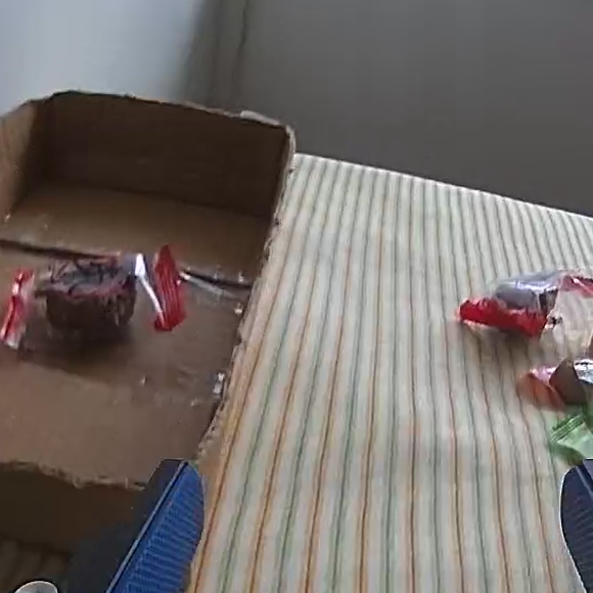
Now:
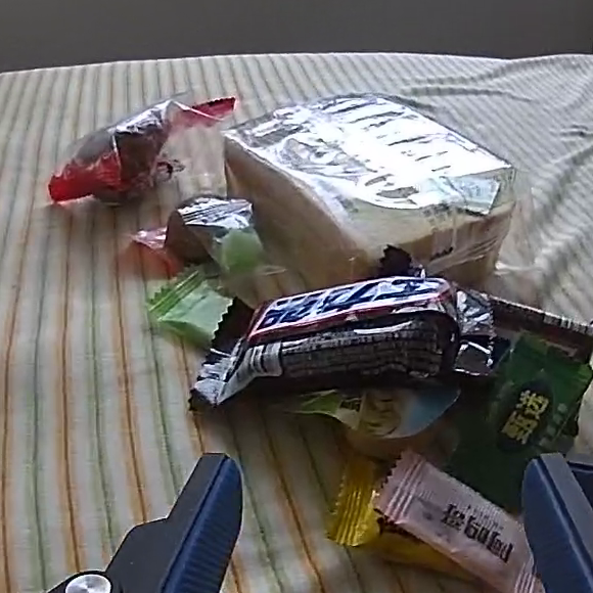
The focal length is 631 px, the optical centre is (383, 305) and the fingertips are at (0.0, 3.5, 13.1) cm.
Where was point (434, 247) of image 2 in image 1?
out of view
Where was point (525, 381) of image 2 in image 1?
out of view
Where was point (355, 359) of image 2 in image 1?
out of view
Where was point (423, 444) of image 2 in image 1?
out of view
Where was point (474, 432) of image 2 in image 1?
out of view
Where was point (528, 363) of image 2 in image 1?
out of view
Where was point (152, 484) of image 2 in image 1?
[557, 554]
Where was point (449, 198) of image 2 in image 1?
out of view
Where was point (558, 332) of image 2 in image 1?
out of view
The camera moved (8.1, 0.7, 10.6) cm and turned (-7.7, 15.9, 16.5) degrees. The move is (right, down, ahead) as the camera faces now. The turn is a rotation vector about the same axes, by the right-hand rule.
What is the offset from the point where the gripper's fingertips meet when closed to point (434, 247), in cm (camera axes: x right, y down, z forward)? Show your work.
Same point in image 1: out of view, so can't triangulate
Estimated depth ≈ 20.3 cm
Right of the camera = (x − centre x) × depth / focal length = (434 − 383) × 20.3 / 631 = 1.6 cm
Down from the camera = (y − centre y) × depth / focal length = (247 − 305) × 20.3 / 631 = -1.9 cm
From the fingertips = (right, down, depth) − fingertips = (1.6, -1.9, 20.3) − (0.0, 3.5, 13.1) = (1.6, -5.4, 7.2) cm
Between the fingers? no
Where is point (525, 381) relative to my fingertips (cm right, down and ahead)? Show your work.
Same point in image 1: out of view, so can't triangulate
Estimated depth ≈ 17.5 cm
Right of the camera = (x − centre x) × depth / focal length = (525 − 383) × 17.5 / 631 = 3.9 cm
Down from the camera = (y − centre y) × depth / focal length = (381 − 305) × 17.5 / 631 = 2.1 cm
From the fingertips = (right, down, depth) − fingertips = (3.9, 2.1, 17.5) − (0.0, 3.5, 13.1) = (3.9, -1.4, 4.4) cm
Between the fingers? no
